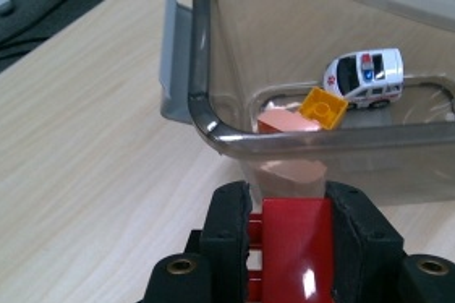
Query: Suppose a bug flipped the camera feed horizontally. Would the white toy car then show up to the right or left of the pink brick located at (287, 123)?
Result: left
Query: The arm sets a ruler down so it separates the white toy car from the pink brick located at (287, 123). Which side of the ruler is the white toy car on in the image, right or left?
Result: right
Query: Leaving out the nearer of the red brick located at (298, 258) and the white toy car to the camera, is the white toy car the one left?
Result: yes
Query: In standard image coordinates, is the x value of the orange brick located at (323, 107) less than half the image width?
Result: no
